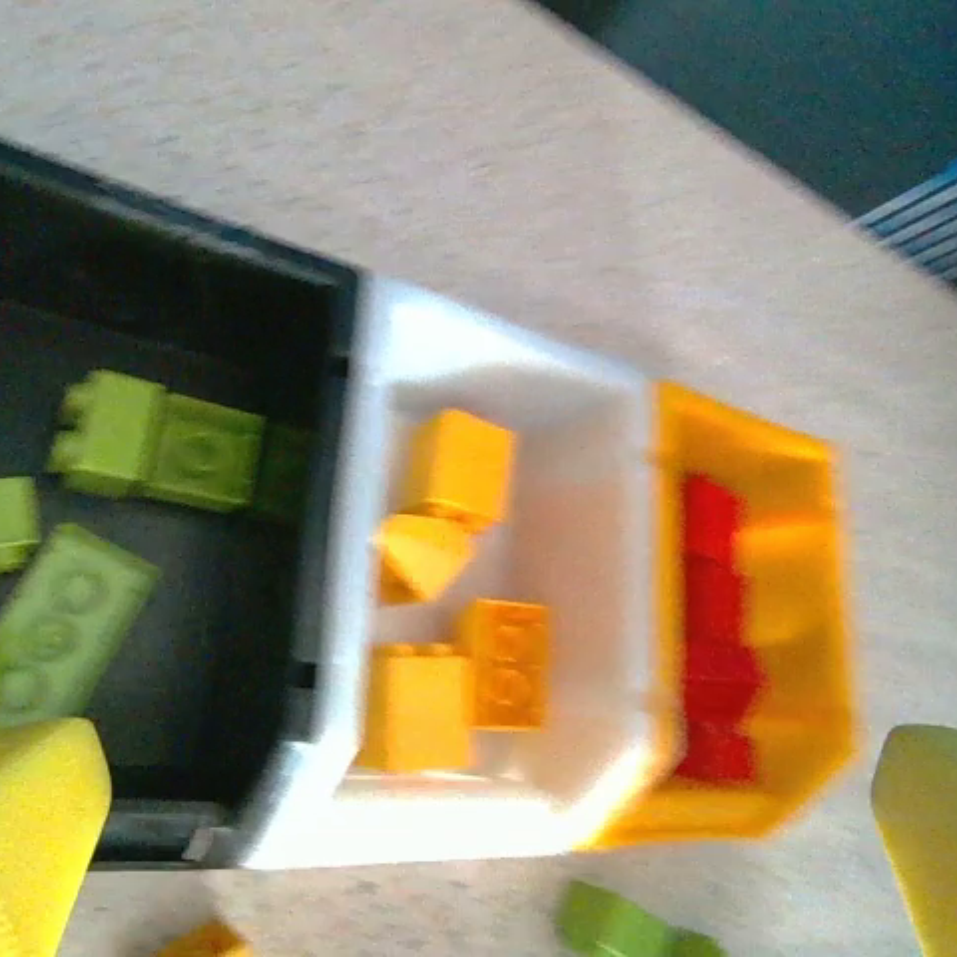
How far away does the green brick at (208, 443) sit from the point where this was shot (cm)?
~26.0 centimeters.
What is the real-world size of the yellow lego at (501, 633) at its longest (cm)?
~4.7 centimeters.
What's the depth of the lime green lego at (44, 652) in this frame (cm)?
~23.1 centimeters.
